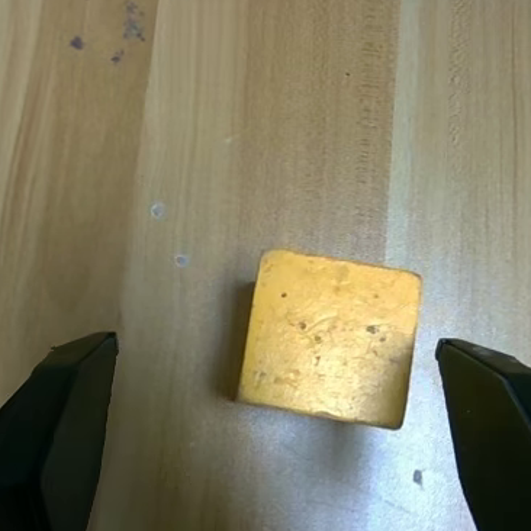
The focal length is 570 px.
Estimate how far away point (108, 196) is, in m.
0.177
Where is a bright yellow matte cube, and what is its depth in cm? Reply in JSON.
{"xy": [332, 327], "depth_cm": 13.2}
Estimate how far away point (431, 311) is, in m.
0.172
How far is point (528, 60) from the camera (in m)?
0.186
